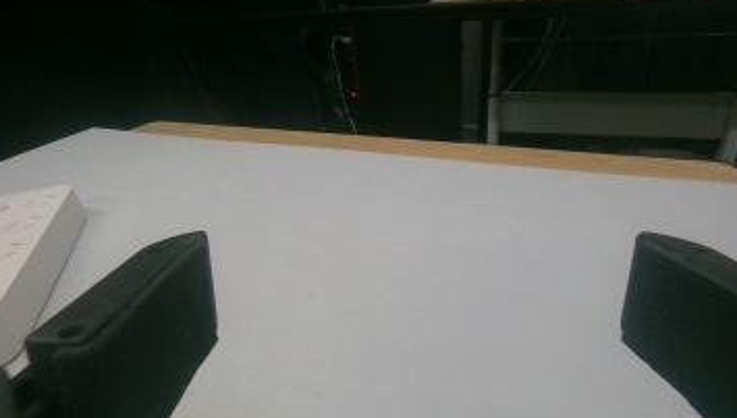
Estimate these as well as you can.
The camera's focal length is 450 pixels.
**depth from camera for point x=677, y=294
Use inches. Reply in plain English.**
The camera is 3.2 inches from point x=677, y=294.

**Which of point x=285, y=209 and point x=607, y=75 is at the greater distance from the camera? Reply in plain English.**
Point x=607, y=75 is farther.

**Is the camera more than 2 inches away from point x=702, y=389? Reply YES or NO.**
YES

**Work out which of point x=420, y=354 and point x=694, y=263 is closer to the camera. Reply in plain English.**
point x=694, y=263

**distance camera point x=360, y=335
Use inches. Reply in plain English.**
9.7 inches from the camera.

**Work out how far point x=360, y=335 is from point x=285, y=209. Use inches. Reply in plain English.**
That's roughly 6.9 inches.

